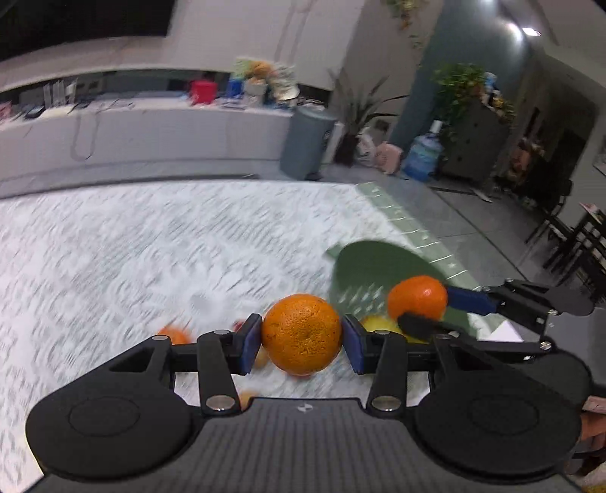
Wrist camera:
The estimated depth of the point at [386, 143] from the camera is 2.10 metres.
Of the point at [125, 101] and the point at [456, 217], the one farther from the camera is the point at [456, 217].
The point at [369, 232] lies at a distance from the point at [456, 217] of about 1.82 metres.
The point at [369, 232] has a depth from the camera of 0.57 metres.
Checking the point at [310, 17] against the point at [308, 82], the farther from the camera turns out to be the point at [308, 82].
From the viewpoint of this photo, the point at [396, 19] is 1.52 metres away.
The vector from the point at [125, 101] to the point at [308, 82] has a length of 1.19 metres.
